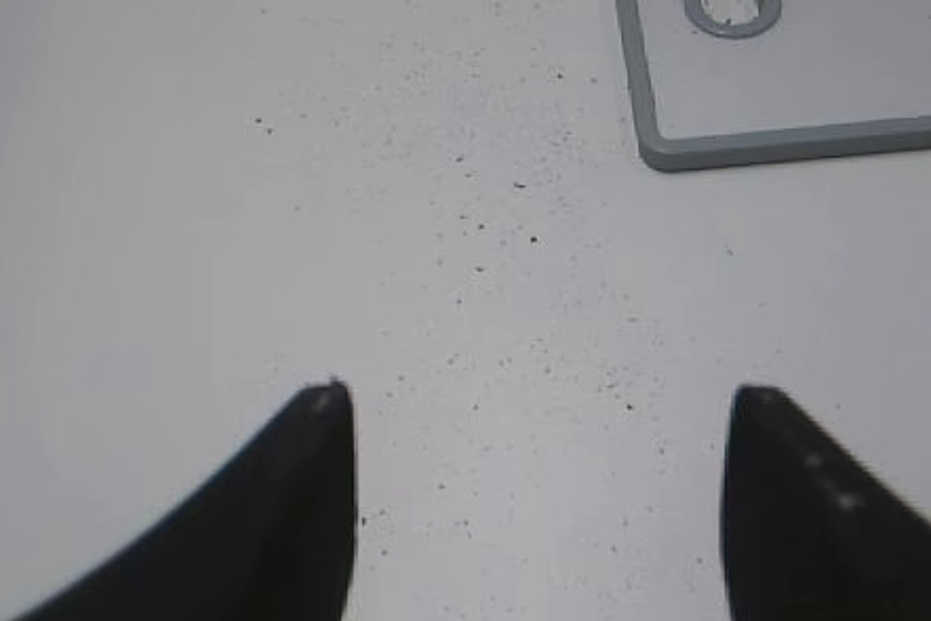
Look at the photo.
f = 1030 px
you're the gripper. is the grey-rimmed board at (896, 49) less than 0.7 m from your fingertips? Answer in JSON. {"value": true}
